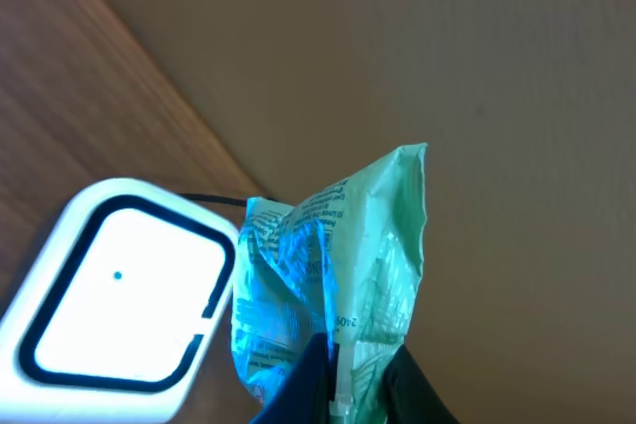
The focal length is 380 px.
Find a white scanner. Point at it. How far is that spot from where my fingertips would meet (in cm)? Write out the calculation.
Where the fingertips would meet: pixel (355, 351), depth: about 9.5 cm
White scanner: pixel (118, 293), depth: about 17.1 cm
Ahead = object depth - fingertip depth = 17.1 - 9.5 = 7.6 cm
Right of the fingertips: about -10.8 cm
Down from the fingertips: about 0.3 cm
Total distance = sqrt(ahead^2 + right^2 + down^2) = sqrt(7.6^2 + (-10.8)^2 + 0.3^2) = 13.2 cm
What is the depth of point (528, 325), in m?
0.34
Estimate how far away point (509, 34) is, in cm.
19.5
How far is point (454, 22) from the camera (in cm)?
20.1
